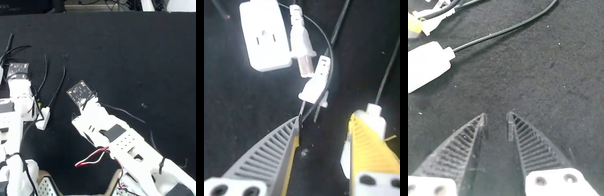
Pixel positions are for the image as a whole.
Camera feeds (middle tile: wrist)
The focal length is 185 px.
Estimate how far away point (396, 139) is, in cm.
15.7
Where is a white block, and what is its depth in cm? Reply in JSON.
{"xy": [374, 113], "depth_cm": 14.3}
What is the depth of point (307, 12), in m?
0.155
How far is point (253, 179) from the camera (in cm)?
7.6
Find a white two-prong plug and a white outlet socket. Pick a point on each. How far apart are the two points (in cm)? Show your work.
White two-prong plug: at (315, 81), depth ~ 14.7 cm
White outlet socket: at (266, 35), depth ~ 13.9 cm
Offset across the image ~ 5.0 cm
Depth offset = 14.7 - 13.9 = 0.8 cm
Total distance = sqrt(offset across the image**2 + depth offset**2) = sqrt(5.0**2 + 0.8**2) = 5.1 cm
